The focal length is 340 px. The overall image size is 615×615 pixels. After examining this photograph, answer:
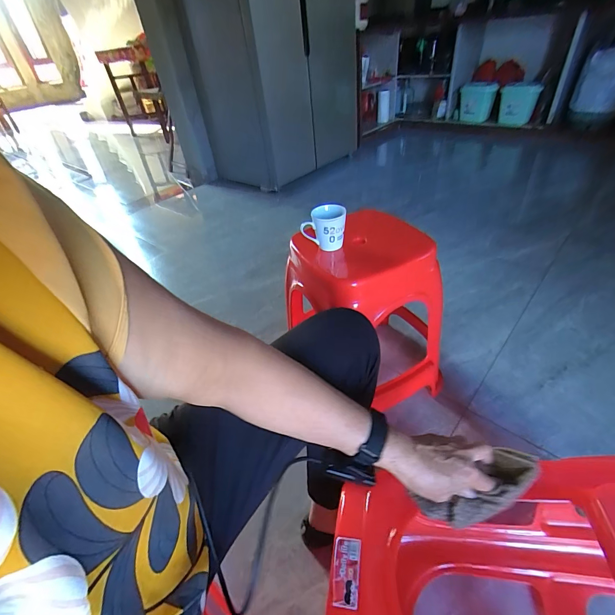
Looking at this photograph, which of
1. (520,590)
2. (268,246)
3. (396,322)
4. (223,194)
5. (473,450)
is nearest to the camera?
(473,450)

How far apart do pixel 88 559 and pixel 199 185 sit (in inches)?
102.96

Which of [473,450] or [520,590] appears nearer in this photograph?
[473,450]

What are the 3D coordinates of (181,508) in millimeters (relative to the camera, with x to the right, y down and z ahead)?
(-93, 148, 250)

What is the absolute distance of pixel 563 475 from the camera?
1.510 ft

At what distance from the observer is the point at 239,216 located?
2.041 metres

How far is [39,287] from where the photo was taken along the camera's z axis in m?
0.168

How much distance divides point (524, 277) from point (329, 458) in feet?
4.023

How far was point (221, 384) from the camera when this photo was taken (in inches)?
13.89

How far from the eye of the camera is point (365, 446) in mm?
395

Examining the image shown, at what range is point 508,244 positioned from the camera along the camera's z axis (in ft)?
4.850

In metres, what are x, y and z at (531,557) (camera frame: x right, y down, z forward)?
(0.416, 0.462, 0.628)

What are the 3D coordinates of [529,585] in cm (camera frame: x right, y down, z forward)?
(40.6, 50.8, 62.0)

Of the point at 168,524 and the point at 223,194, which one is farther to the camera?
the point at 223,194

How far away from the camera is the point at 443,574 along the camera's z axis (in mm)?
657

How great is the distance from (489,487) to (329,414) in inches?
9.83

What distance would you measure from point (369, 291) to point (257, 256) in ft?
3.557

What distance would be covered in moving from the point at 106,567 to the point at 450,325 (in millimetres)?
1137

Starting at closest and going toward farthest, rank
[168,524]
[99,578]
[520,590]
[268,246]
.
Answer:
[99,578] < [168,524] < [520,590] < [268,246]

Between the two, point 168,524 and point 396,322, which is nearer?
point 168,524

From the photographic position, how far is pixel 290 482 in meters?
0.807

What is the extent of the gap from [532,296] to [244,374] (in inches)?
48.46

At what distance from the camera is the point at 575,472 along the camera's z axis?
0.460 metres
